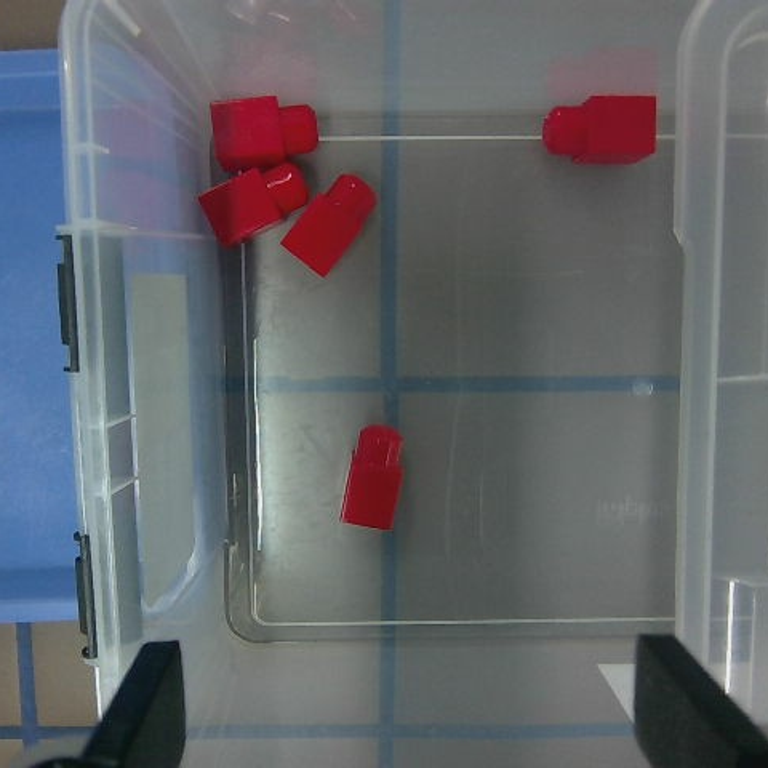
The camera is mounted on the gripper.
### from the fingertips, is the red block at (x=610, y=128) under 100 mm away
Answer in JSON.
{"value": false}

